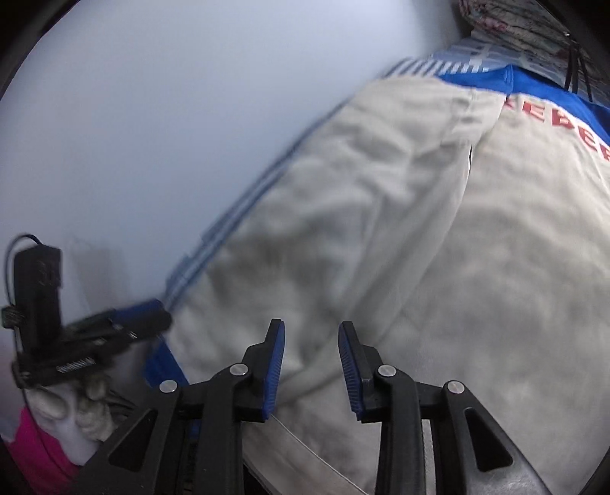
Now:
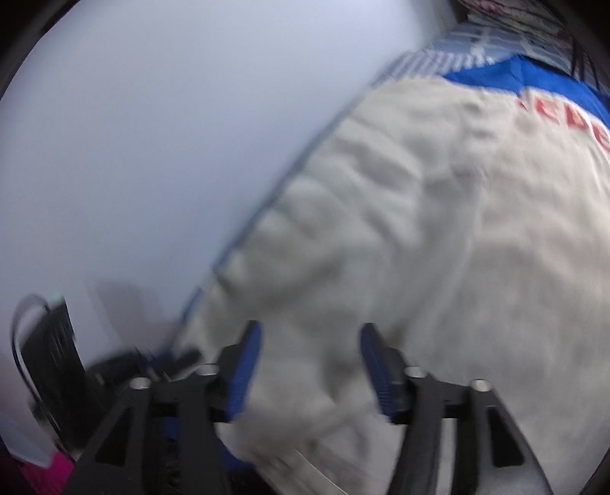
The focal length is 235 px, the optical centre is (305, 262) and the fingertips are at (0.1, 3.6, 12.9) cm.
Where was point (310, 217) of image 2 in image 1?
[305, 184]
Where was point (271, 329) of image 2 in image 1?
[259, 288]
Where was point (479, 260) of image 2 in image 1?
[464, 220]
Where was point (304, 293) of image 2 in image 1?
[295, 247]
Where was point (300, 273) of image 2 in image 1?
[293, 231]
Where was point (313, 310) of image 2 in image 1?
[303, 262]
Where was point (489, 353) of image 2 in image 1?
[481, 302]
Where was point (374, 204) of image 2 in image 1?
[366, 171]
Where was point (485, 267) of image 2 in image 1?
[470, 225]
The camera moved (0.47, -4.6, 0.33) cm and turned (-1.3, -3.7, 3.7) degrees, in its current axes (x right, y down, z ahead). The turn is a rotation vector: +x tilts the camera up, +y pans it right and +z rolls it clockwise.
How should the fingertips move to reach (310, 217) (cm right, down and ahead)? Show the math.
Match in image 1: (305, 184)
Lens distortion: too large to triangulate
Depth ≈ 24.1 cm
Right of the camera = (x - centre x) · depth / focal length = (310 - 305) · 24.1 / 235 = 0.5 cm
Down from the camera = (y - centre y) · depth / focal length = (217 - 262) · 24.1 / 235 = -4.6 cm
Offset = (right, down, depth) - fingertips = (0.5, -4.6, 24.1) - (0.1, 3.6, 12.9) = (0.4, -8.2, 11.2) cm
Would the fingertips close on that exact spot? no
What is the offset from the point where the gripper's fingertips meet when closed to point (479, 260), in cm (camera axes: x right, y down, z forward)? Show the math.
Match in image 1: (464, 220)
Lens distortion: too large to triangulate
Depth ≈ 15.2 cm
Right of the camera ≈ 14.0 cm
Down from the camera ≈ -0.2 cm
Offset = (right, down, depth) - fingertips = (14.0, -0.2, 15.2) - (0.1, 3.6, 12.9) = (13.9, -3.8, 2.3) cm
Would the fingertips close on that exact spot? no
